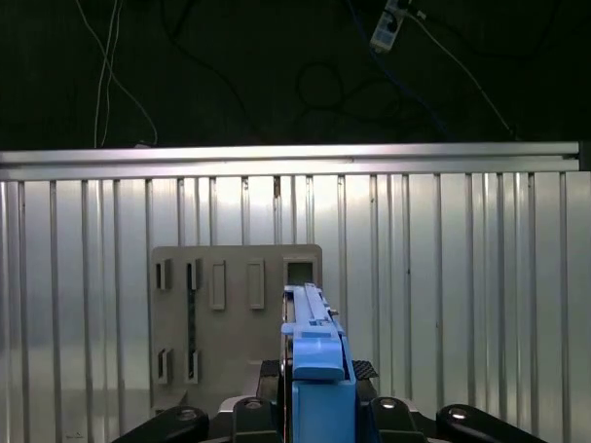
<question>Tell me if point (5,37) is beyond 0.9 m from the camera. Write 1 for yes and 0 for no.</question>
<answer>1</answer>
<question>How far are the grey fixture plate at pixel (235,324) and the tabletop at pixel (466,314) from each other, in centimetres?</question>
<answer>Around 28.6 cm.</answer>
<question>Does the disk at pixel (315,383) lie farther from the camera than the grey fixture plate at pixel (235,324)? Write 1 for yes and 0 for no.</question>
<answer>0</answer>
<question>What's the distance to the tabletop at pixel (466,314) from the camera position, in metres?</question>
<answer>The tabletop at pixel (466,314) sits about 0.477 m away.</answer>
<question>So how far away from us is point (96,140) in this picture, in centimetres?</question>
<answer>Approximately 127.6 cm.</answer>
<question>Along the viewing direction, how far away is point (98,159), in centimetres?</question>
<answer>Somewhere near 47.1 cm.</answer>
